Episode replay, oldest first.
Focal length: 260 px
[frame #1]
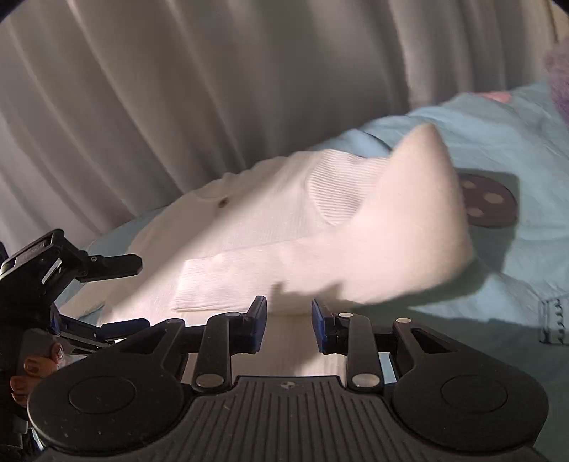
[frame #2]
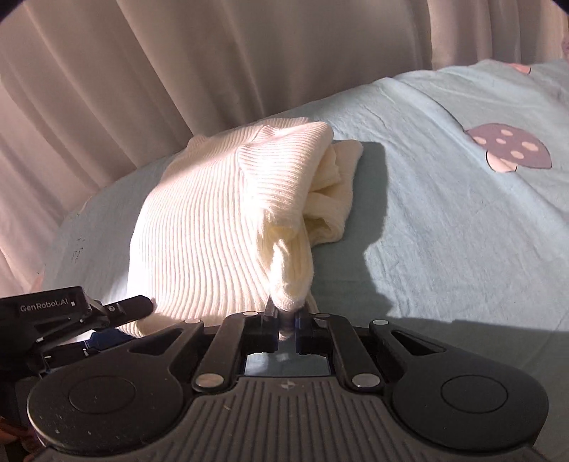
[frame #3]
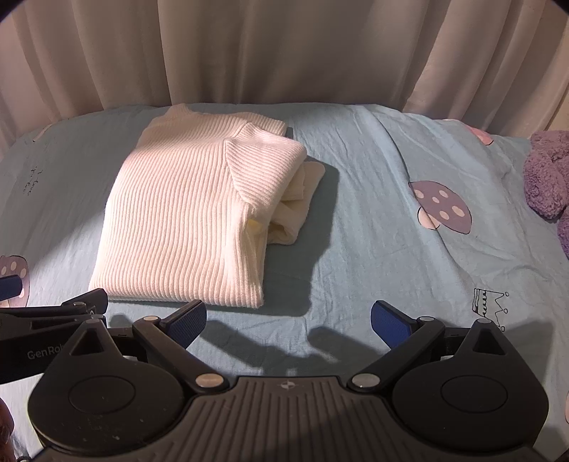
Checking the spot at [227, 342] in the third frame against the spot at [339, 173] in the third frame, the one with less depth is the spot at [227, 342] in the third frame.
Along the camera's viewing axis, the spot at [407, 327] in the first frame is 81 mm out.
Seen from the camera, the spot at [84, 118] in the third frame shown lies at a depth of 405 mm.
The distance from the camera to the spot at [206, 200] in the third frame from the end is 405 mm.
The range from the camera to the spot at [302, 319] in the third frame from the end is 186 mm.
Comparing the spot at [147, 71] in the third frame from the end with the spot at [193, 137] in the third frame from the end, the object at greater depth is the spot at [193, 137] in the third frame from the end.
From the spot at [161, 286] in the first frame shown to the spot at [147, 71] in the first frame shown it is 398 mm.
